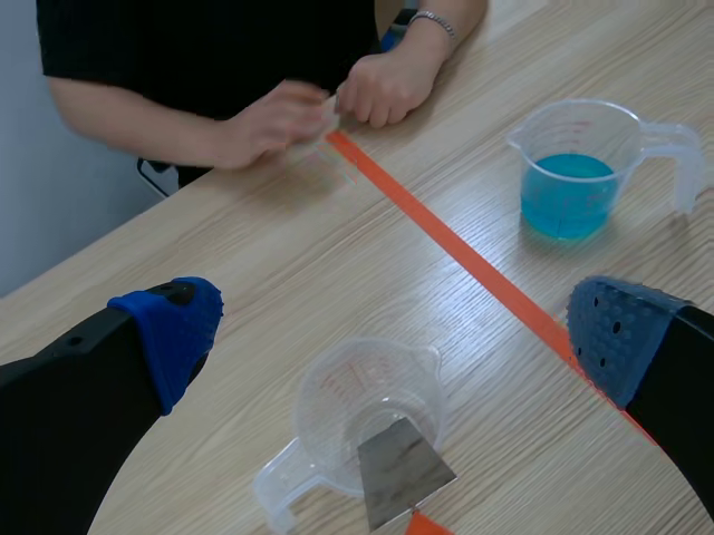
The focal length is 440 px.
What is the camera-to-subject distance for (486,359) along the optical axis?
1.131 feet

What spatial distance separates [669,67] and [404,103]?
0.943 feet

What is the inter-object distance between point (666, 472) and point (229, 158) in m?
0.477

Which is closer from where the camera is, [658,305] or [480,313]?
[658,305]

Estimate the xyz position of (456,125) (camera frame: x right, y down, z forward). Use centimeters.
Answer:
(10.9, -17.0, 49.3)

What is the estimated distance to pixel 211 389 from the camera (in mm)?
384

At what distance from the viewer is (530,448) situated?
0.304 m

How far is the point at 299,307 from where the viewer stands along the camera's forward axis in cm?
41.1

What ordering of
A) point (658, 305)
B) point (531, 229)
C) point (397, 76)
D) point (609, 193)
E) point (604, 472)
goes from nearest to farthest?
point (658, 305) → point (604, 472) → point (609, 193) → point (531, 229) → point (397, 76)

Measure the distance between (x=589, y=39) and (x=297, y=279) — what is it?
45.2cm

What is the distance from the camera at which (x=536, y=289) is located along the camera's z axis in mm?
367

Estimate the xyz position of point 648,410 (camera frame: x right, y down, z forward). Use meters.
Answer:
(0.057, 0.027, 0.085)

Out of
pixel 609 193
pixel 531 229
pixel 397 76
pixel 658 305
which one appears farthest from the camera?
pixel 397 76

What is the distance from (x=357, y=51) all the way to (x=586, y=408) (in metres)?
0.594

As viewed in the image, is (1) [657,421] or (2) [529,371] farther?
(2) [529,371]

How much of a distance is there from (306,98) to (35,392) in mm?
463

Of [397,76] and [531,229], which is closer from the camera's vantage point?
[531,229]

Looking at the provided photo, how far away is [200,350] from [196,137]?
446 millimetres

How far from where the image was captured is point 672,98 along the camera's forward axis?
1.460 feet

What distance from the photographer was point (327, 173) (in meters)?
0.498

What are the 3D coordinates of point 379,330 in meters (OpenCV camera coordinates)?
(0.017, 0.047, 0.379)

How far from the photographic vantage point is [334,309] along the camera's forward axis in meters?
0.401

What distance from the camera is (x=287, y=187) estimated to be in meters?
0.500
